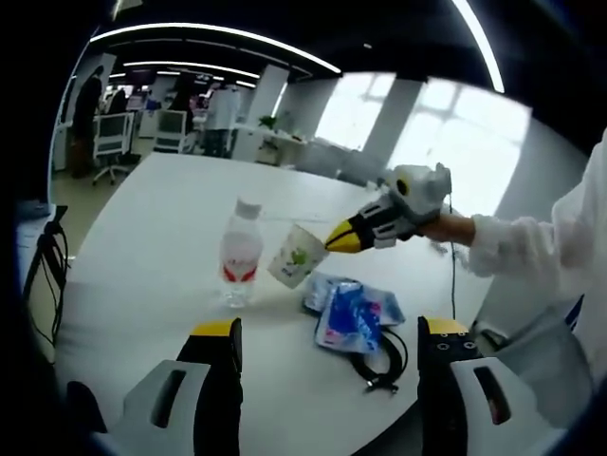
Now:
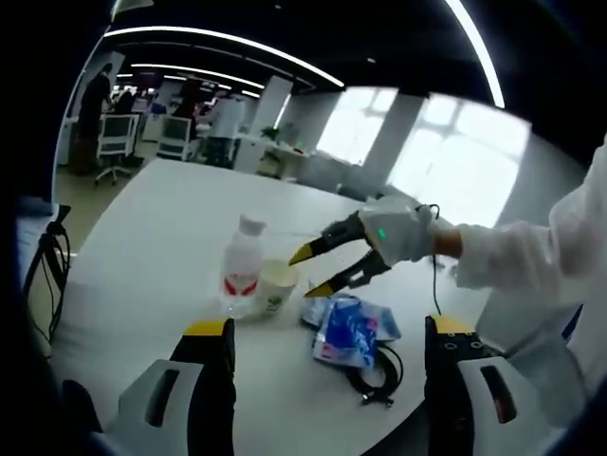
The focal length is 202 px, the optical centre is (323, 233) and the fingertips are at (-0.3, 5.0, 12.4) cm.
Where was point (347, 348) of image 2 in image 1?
[350, 333]
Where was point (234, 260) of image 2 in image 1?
[232, 246]
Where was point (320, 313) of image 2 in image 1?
[321, 299]
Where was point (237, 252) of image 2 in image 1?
[235, 237]
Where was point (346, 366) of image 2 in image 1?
[349, 352]
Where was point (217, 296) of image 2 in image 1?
[217, 285]
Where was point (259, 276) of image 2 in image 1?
[258, 262]
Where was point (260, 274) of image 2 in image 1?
[259, 259]
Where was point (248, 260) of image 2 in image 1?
[246, 245]
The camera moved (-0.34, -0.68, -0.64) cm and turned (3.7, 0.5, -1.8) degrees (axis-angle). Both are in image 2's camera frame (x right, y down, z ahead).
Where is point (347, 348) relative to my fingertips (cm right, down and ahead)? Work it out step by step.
In image 1: (350, 333)
Lens distortion: too large to triangulate
Depth ≈ 28.4 cm
Right of the camera ≈ 3.9 cm
Down from the camera ≈ 18.2 cm
From the fingertips = (right, down, depth) - fingertips = (3.9, 18.2, 28.4) - (-0.3, 5.0, 12.4) = (4.2, 13.2, 16.0) cm
Between the fingers? no
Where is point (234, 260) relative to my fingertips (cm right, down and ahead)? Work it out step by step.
In image 1: (232, 246)
Lens distortion: small
Corrected for the turn = (232, 246) rotated by (-3.7, -0.5, 1.8) degrees = (229, 256)
Parallax in x = 229 - 234 = -5 px, too small to triangulate
Depth ≈ 23.4 cm
Right of the camera ≈ -11.1 cm
Down from the camera ≈ 3.4 cm
From the fingertips = (right, down, depth) - fingertips = (-11.1, 3.4, 23.4) - (-0.3, 5.0, 12.4) = (-10.8, -1.6, 11.0) cm
Between the fingers? no
